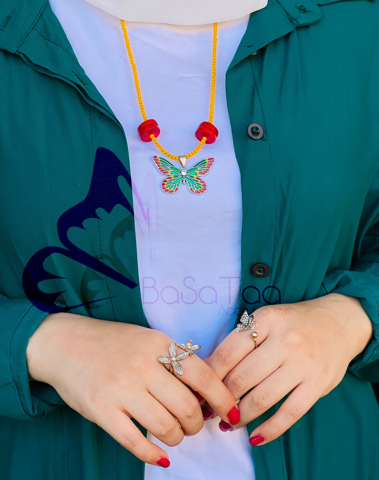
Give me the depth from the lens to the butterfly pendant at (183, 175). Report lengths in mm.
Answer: about 475 millimetres
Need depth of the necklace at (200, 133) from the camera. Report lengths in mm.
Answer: about 477 millimetres
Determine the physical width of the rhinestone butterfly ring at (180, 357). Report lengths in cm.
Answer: about 2.1 centimetres
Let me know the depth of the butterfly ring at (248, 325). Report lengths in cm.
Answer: about 46.7 centimetres
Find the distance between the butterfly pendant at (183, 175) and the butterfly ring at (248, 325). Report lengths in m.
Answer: about 0.115 metres
